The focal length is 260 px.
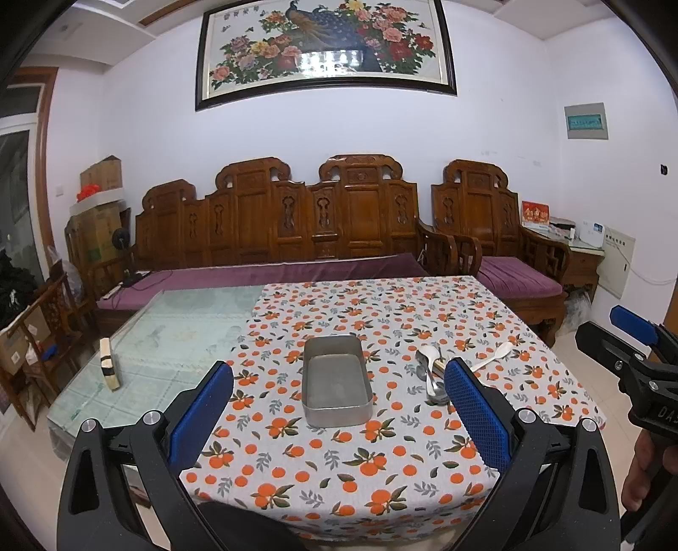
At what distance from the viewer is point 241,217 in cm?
157.9

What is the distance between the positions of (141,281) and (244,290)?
1084mm

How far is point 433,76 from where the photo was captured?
123.6cm

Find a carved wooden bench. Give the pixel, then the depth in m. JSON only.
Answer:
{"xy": [296, 237], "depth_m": 1.593}

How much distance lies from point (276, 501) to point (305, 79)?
6.398 ft

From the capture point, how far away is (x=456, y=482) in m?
0.282

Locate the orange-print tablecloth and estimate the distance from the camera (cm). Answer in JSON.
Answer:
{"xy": [339, 462], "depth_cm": 34.5}

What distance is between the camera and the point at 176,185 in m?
1.527

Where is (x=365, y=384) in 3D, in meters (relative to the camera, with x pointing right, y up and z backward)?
(0.055, -0.193, -0.498)

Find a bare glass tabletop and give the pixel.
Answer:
(169, 331)

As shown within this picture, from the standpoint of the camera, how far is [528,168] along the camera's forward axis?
56.30 inches

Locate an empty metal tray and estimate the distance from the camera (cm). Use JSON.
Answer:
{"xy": [334, 383], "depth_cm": 51.2}

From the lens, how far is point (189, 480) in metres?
0.284

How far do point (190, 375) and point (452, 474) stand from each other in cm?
59.1

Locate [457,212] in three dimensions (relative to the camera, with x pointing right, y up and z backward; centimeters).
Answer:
(79.1, 50.0, -155.1)

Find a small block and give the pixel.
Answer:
(109, 364)

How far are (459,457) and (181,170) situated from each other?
2.118 meters

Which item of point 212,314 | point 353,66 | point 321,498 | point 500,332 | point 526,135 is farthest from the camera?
point 526,135

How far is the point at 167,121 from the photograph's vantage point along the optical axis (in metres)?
1.343

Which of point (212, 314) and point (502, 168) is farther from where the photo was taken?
point (502, 168)

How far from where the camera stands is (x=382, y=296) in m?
0.874

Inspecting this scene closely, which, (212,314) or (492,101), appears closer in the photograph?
(212,314)
